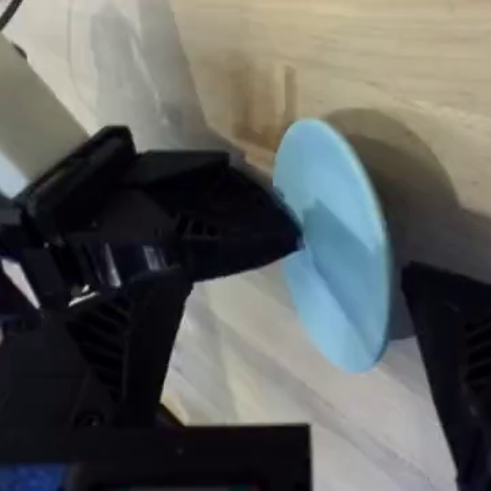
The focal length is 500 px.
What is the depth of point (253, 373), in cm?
34.7
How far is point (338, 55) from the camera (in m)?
0.220
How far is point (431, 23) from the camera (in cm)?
18.7
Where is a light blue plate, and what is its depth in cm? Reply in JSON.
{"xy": [340, 270], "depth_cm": 22.4}
